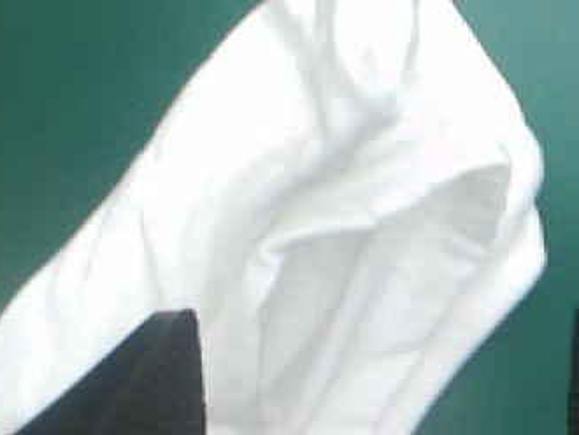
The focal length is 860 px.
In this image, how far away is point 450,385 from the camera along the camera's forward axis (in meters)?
0.221

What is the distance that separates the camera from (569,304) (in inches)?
8.35

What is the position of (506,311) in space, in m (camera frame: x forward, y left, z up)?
(0.213, -0.053, -0.023)

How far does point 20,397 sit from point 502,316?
0.391 feet

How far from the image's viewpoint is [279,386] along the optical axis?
0.220 metres

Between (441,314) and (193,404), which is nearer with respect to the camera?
(193,404)

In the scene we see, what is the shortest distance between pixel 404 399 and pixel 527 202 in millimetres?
58

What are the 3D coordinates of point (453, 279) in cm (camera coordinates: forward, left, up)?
(20.8, -3.9, -1.5)

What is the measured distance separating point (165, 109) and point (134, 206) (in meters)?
0.036

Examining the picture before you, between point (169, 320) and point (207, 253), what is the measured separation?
88 mm

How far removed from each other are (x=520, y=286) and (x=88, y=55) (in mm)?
128

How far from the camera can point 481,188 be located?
0.198m

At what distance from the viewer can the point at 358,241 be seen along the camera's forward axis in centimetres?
20.6

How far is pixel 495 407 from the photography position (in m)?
0.219

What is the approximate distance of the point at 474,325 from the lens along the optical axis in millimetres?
213

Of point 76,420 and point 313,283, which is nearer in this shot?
point 76,420

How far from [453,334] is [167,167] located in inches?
3.16

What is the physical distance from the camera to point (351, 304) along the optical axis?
0.697 feet

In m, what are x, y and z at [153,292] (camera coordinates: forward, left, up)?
(0.209, 0.031, -0.017)

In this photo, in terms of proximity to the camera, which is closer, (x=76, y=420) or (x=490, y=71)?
(x=76, y=420)

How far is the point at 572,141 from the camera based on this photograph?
0.682 ft
